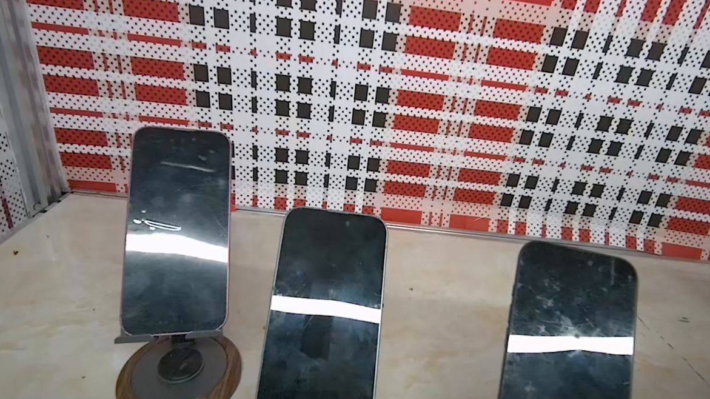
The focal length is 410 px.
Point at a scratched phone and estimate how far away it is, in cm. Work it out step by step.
Position in the image: (180, 160)
Endpoints: (172, 333), (181, 130)
Size in pixels = sqrt((181 - 172)^2 + (333 - 130)^2) = 203 px
Actual size ≈ 14.4 cm
Distance from the camera = focal length * actual size / size in pixels = 410 * 14.4 / 203 = 29.1 cm
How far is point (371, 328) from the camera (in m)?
0.257
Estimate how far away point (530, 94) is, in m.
0.592
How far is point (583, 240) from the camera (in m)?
0.701
